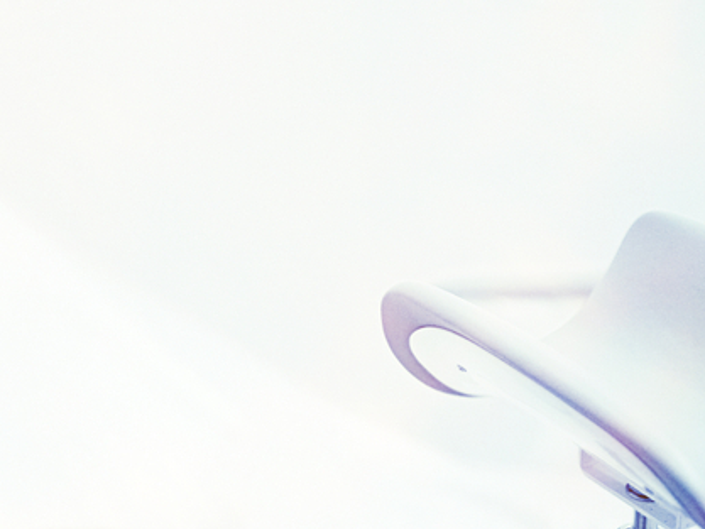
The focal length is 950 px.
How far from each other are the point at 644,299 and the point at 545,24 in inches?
31.7

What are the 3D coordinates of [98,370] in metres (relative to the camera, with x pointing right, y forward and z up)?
(-0.38, 1.39, -0.16)

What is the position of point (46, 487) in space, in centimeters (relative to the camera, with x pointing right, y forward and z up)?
(-44, 132, -32)

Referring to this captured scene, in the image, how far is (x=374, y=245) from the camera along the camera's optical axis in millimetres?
1670

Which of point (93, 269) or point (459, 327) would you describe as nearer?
point (459, 327)

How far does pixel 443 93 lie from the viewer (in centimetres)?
166

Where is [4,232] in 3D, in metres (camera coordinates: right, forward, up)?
(-0.53, 1.42, 0.05)

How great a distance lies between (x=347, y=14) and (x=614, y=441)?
1106 millimetres

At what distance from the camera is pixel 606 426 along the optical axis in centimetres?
64

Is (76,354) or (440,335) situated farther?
(76,354)

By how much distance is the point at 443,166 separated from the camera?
168cm

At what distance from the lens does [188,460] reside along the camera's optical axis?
142 centimetres

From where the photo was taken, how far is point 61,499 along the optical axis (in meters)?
1.33

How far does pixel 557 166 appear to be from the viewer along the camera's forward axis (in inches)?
67.6

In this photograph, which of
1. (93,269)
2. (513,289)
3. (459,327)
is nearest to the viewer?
(459,327)

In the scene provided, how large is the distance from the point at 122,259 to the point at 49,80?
12.1 inches

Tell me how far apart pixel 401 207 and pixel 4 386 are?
2.40 feet

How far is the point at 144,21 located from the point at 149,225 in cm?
32

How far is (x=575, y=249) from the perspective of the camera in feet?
5.74

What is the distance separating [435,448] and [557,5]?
30.7 inches

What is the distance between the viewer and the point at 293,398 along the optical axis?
155 centimetres

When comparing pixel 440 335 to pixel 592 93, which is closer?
pixel 440 335

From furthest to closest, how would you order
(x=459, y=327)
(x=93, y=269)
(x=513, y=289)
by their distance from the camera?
(x=93, y=269), (x=513, y=289), (x=459, y=327)
